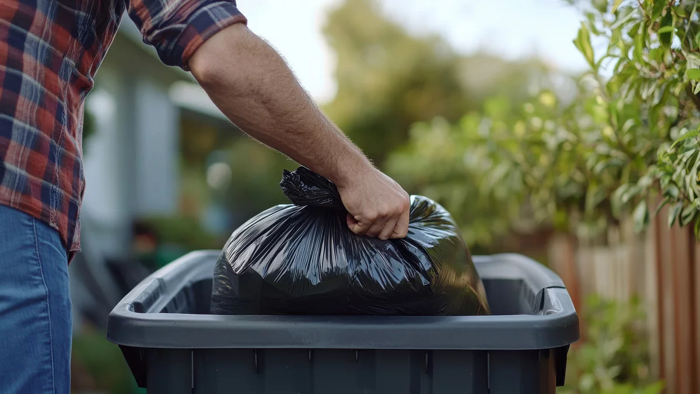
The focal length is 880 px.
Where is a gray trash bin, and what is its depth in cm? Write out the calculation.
Pixel: (349, 342)
Edges: (111, 338), (576, 338)
Apparent span = 576 - 111 = 465 px
Real span: about 58.5 cm
Depth = focal length * real span / apparent span = 880 * 58.5 / 465 = 110.7 cm
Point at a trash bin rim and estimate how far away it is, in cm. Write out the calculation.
Pixel: (342, 328)
Edges: (111, 317), (576, 317)
Apparent span = 576 - 111 = 465 px
Real span: about 57.7 cm
Depth = focal length * real span / apparent span = 880 * 57.7 / 465 = 109.2 cm
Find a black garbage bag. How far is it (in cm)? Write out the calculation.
Pixel: (343, 261)
Edges: (221, 255), (475, 270)
Apparent span = sqrt((475 - 221)^2 + (270 - 255)^2) = 254 px
Real span: about 33.8 cm
Depth = focal length * real span / apparent span = 880 * 33.8 / 254 = 117.1 cm
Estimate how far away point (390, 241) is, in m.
1.182
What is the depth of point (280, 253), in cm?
116.2
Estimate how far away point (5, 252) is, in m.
1.082
